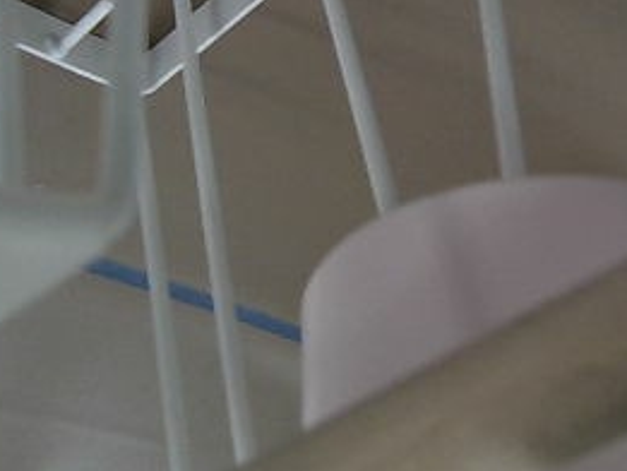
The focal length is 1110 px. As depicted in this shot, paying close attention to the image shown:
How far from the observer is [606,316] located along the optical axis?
0.090 m

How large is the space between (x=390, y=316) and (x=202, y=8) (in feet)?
0.602

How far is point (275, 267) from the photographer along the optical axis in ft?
1.373

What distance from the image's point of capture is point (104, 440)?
53.7cm

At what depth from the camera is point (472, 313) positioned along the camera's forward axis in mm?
121

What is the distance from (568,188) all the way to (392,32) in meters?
0.198

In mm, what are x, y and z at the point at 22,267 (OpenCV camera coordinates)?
(-24, 2, 96)

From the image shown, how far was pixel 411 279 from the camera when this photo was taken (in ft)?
0.412

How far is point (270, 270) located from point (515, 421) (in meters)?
0.325

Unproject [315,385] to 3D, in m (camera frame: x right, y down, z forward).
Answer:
(0.001, 0.018, 0.138)

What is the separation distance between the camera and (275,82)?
1.071ft

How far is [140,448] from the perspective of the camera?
54.7 cm

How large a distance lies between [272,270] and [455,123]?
10.2cm

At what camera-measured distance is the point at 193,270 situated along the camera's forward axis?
414 millimetres

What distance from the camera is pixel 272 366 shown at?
0.489 meters

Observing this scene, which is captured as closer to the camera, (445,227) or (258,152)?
(445,227)

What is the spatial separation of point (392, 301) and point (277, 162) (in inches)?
9.34

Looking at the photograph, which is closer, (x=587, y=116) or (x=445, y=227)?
(x=445, y=227)

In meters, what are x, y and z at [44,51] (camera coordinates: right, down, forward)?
(-0.067, -0.047, 0.287)

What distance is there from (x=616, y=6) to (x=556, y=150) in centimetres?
7.1
